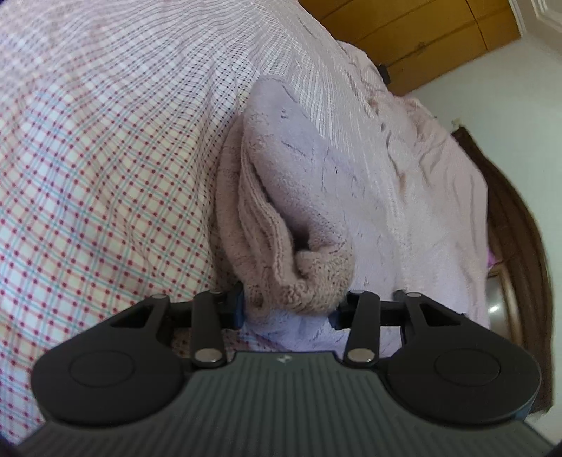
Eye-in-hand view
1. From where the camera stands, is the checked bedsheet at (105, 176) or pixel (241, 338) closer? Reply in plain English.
The checked bedsheet at (105, 176) sits closer.
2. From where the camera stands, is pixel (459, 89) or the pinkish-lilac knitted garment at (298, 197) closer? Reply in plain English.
The pinkish-lilac knitted garment at (298, 197) sits closer.
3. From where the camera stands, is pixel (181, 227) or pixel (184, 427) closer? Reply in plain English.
Pixel (184, 427) sits closer.
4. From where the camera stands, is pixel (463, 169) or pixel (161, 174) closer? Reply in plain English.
Pixel (161, 174) sits closer.
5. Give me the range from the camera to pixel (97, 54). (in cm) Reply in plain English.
11.2 centimeters from the camera.
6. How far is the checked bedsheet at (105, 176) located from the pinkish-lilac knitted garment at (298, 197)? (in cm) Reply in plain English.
My estimate is 9.5 centimeters.
